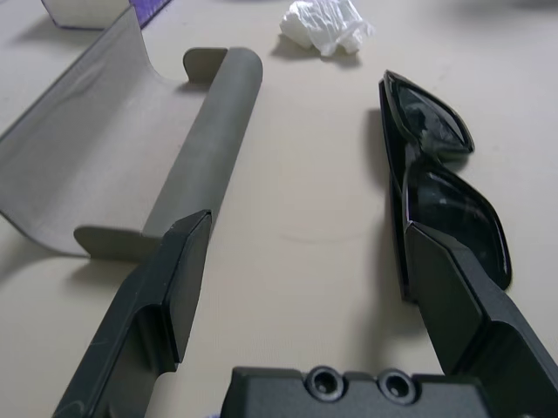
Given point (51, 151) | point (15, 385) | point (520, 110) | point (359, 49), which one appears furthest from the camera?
point (359, 49)

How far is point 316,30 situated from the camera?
0.879 ft

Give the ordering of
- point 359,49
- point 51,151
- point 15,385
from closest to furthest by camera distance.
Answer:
point 15,385
point 51,151
point 359,49

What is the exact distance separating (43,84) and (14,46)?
0.09 meters

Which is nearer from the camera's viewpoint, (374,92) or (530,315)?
(530,315)

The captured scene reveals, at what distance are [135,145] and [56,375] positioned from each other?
0.14 m

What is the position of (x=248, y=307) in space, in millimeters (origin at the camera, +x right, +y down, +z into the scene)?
(-13, 43, 151)

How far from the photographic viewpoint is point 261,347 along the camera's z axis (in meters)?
0.14

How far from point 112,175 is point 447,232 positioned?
0.18 meters

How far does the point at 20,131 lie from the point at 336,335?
0.520 feet

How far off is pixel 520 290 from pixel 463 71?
0.18 m

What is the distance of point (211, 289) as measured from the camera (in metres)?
0.16

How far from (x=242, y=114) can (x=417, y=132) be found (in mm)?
102

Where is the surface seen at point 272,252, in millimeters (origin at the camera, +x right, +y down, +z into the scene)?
(-3, 21, 167)

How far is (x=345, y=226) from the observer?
174mm

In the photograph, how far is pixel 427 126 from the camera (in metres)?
0.19

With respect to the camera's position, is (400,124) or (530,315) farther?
(400,124)

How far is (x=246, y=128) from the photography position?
223 mm

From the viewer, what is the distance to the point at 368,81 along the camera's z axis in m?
0.25

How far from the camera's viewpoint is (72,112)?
0.578ft

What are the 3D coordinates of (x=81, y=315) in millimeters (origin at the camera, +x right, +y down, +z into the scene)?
(-88, 47, 152)

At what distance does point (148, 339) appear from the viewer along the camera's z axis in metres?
0.08

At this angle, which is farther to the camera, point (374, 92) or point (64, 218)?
point (374, 92)
